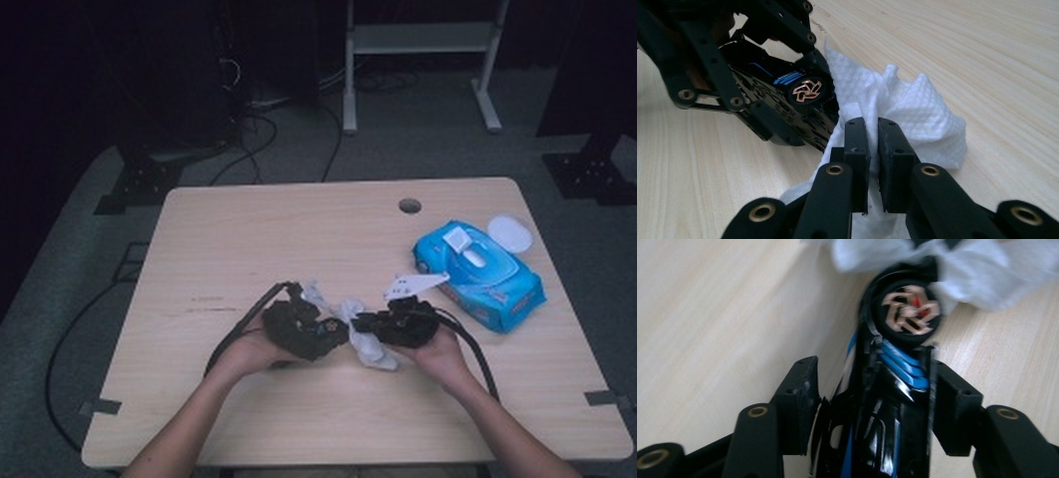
Compare the depth of the point at (740, 197) and the car at (788, 94). Which is farther? Tell me briefly. Answer: The point at (740, 197) is further.
Could you estimate how far the crumpled white wipe at (916, 110) is from the camera? [centimetres] Tell me briefly. Answer: Somewhere near 11.4 cm.
So how far away from us is the point at (938, 50) in this picture? [centimetres] Tell me briefly. Answer: It's about 22.1 cm away.
Looking at this photo, what's the depth of the point at (1058, 71)? [centimetres] Tell me briefly. Answer: The camera is 17.7 cm from the point at (1058, 71).
What is the distance between the point at (1058, 71) and the car at (788, 94), measured point to point? [centimetres] Tell me briefly. Answer: Approximately 21.6 cm.
Camera distance of the point at (727, 136)? [centimetres] Tell me briefly. Answer: The depth is 19.5 cm.
Which is more close to camera, the point at (1039, 122) or the point at (865, 167)? Tell me briefly. Answer: The closer one is the point at (865, 167).
For this image, determine the depth of the point at (913, 56). [centimetres] Tell me briefly. Answer: The camera is 22.1 cm from the point at (913, 56).
